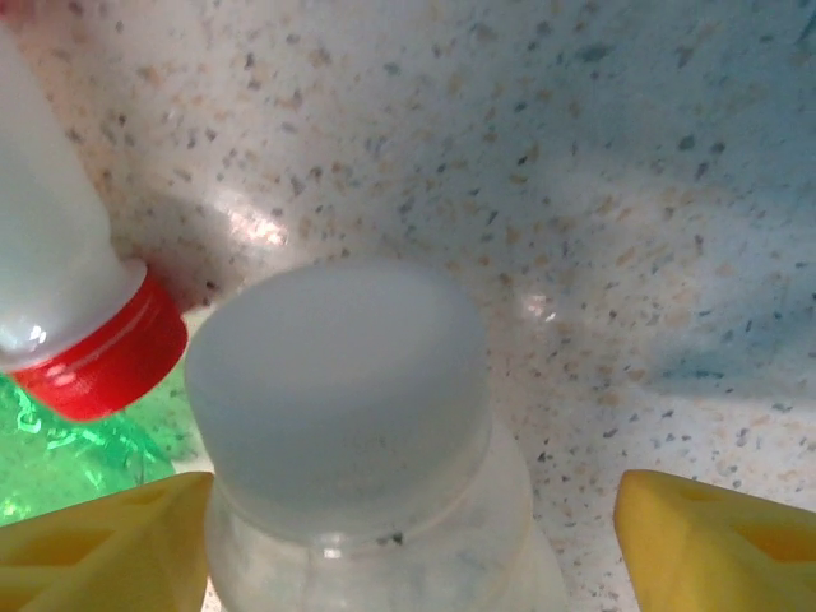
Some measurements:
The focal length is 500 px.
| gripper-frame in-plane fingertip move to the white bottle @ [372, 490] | Left 0.8 cm and up 0.7 cm. |
